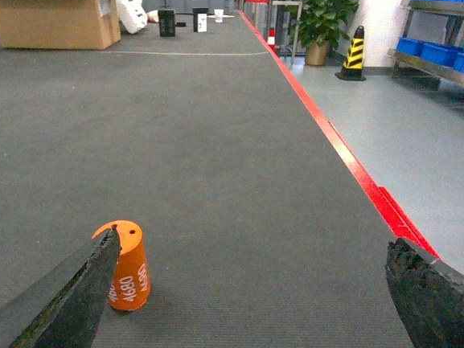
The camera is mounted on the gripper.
Along the gripper's pointing direction, the orange cap at (x=129, y=268) lies ahead of the fingertips by 12.1 cm.
The sideways correction needed to align the end effector with the orange cap at (x=129, y=268) is 8.4 cm left.
